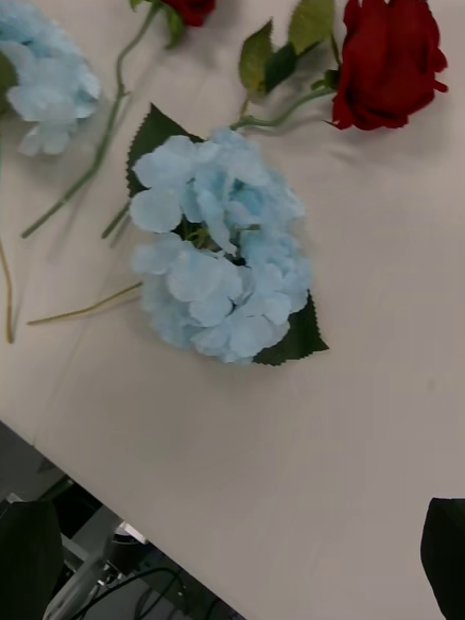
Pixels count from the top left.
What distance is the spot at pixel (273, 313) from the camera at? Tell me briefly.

309 millimetres from the camera.

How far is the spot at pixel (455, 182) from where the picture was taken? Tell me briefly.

I'd estimate 304 millimetres.

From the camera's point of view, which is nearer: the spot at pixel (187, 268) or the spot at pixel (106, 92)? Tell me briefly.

The spot at pixel (187, 268), it seems.

